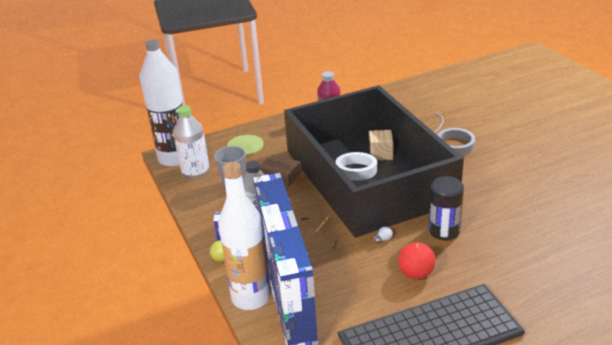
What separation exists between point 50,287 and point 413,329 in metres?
1.621

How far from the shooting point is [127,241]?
102.28 inches

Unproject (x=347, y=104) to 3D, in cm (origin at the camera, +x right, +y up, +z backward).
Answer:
(10.4, 16.9, -173.2)

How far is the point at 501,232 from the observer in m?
1.441

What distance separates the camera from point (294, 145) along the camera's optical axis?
1.677 meters

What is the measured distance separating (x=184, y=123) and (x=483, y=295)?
76.4 cm

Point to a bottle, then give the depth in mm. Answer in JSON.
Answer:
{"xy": [243, 244], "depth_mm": 1211}

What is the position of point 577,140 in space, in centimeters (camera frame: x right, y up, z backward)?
(67.2, 8.0, -171.0)

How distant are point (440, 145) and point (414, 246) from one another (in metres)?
0.290

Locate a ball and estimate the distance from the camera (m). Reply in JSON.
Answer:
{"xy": [217, 251], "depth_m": 1.392}

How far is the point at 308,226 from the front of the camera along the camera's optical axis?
149.6 centimetres

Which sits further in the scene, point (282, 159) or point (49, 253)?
point (49, 253)

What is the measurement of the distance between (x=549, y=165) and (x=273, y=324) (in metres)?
0.788

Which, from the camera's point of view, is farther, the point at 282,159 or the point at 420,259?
the point at 282,159

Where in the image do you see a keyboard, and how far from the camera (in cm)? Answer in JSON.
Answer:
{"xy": [428, 335], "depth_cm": 120.5}

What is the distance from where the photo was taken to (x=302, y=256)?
3.687 feet

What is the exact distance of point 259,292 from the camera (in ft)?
4.218

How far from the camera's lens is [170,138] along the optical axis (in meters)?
1.679

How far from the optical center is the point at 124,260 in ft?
8.246
